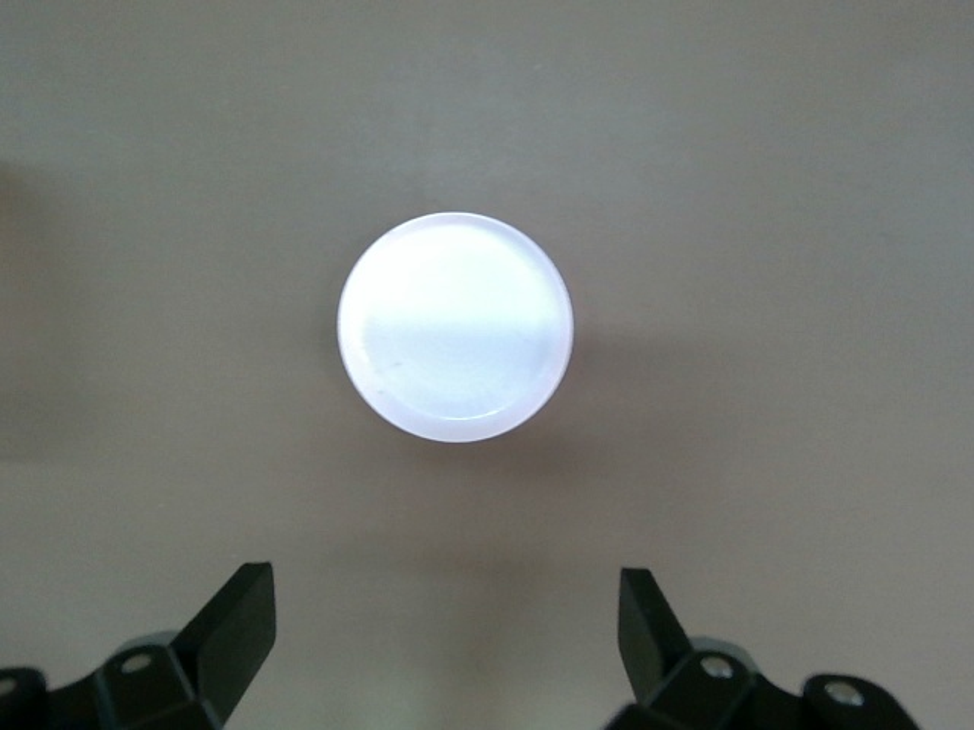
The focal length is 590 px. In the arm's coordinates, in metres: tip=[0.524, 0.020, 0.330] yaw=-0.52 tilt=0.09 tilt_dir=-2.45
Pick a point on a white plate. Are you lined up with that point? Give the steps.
White plate: at (454, 307)
Spot straight below the gripper: (485, 360)
Gap right in the image: about -0.025 m
Gap up in the image: about 0.043 m
Image right, in the arm's axes = (cos(yaw), sin(yaw)) = (cos(-0.52), sin(-0.52)) = (0.868, -0.497)
Image up, in the arm's axes = (-sin(yaw), cos(yaw)) = (0.497, 0.868)
Move = gap right * image right + gap up * image up = -0.025 * (0.868, -0.497) + 0.043 * (0.497, 0.868) = (0.000, 0.050) m
Goal = tip + move = (0.524, 0.020) + (0.000, 0.050) = (0.524, 0.070) m
Length of the move = sqrt(0.000^2 + 0.050^2) = 0.050 m
Lined up (within 0.02 m)? 0.050 >= 0.02, so no
